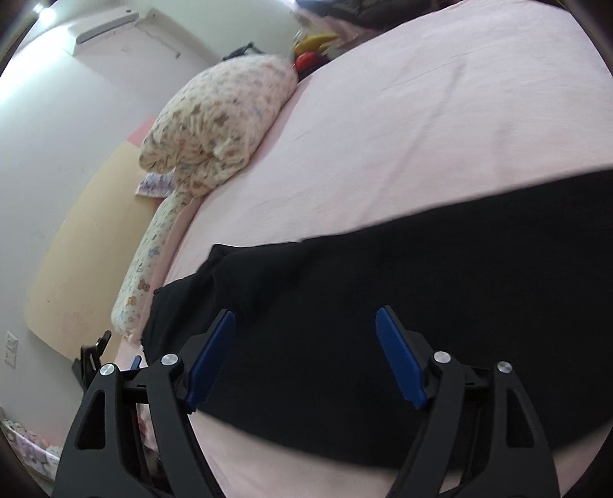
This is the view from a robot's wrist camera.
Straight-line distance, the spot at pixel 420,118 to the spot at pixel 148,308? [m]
0.779 meters
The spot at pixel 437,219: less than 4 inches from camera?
no
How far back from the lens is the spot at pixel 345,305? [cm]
17.9 centimeters
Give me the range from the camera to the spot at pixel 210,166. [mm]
670 millimeters
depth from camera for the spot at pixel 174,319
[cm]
32.1 centimeters
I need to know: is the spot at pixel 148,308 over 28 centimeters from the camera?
yes
